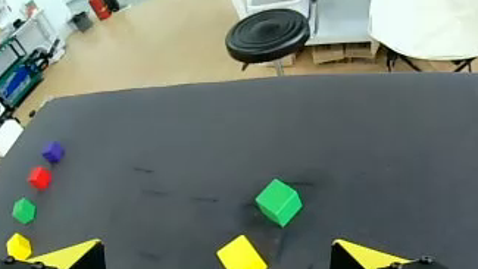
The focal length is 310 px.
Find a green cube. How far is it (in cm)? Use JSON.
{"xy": [280, 202], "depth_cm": 28.3}
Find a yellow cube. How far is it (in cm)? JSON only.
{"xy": [240, 257], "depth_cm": 25.8}
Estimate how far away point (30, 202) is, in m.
0.471
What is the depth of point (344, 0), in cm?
164.1
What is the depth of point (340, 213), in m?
0.280
